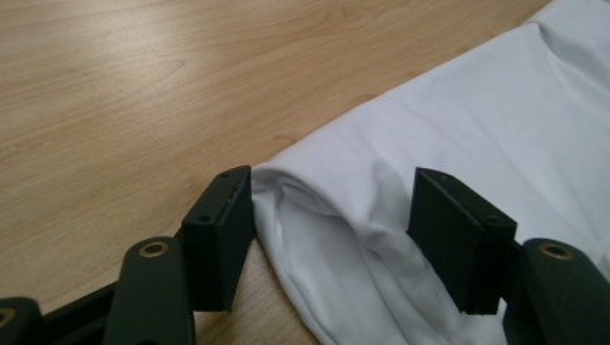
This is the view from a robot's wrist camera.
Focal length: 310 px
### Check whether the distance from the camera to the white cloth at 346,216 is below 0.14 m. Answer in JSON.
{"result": true}

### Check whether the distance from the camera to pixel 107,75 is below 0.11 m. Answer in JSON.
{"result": false}

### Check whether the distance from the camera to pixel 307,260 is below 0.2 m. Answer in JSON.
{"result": true}

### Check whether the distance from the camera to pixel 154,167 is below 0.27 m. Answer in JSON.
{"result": true}

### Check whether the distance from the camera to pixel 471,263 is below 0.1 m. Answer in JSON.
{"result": true}

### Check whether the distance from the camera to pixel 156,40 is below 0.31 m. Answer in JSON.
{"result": true}

